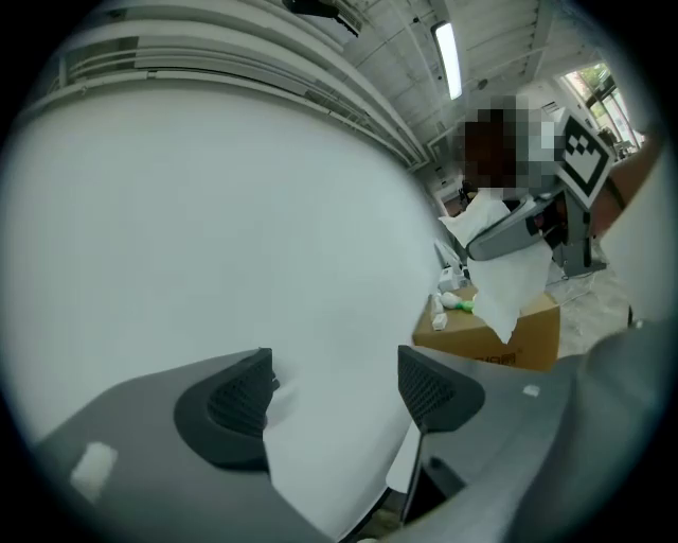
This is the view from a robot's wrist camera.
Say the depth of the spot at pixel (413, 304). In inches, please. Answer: 43.0
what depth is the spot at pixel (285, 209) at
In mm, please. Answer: 579
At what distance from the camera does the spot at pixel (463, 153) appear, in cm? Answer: 293.2
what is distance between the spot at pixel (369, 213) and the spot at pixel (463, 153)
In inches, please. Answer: 171.4
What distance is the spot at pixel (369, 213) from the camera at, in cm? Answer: 104.1
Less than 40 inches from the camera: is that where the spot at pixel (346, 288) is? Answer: Yes
